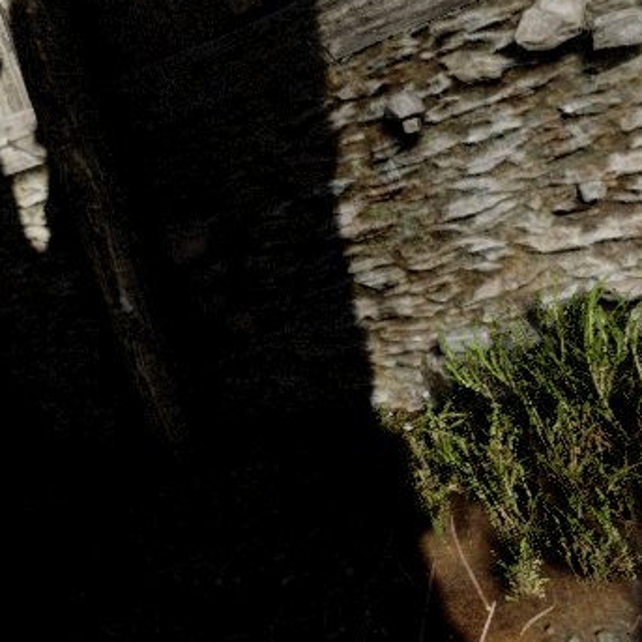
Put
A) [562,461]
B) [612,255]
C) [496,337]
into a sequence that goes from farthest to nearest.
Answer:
[496,337]
[612,255]
[562,461]

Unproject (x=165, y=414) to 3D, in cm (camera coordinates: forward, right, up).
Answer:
(463, -118, -71)

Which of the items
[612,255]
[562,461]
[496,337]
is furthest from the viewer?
[496,337]

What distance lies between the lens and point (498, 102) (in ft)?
11.4

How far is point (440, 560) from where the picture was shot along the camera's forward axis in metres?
2.95

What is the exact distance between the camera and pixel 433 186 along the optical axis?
3.76 metres

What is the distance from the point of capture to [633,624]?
234 cm

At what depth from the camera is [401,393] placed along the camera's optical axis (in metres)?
4.25

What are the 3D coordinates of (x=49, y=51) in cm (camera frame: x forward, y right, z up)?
(404, -184, 185)

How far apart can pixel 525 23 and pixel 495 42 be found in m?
0.20

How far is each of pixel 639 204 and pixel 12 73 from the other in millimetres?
4516

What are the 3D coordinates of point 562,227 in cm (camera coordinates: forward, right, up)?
(355, 145, 57)

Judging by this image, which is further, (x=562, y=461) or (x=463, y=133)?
(x=463, y=133)

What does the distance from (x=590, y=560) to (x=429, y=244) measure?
2.08 m

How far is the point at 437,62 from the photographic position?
11.5 ft

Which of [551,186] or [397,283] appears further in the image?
[397,283]

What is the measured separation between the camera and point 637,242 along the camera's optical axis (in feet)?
11.2

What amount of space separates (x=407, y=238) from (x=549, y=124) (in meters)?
1.08

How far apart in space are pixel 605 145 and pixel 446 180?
2.99 ft

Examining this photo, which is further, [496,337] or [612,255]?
[496,337]

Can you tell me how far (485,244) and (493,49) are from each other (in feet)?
3.73

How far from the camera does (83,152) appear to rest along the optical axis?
4.18 metres

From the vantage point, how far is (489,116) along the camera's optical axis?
138 inches
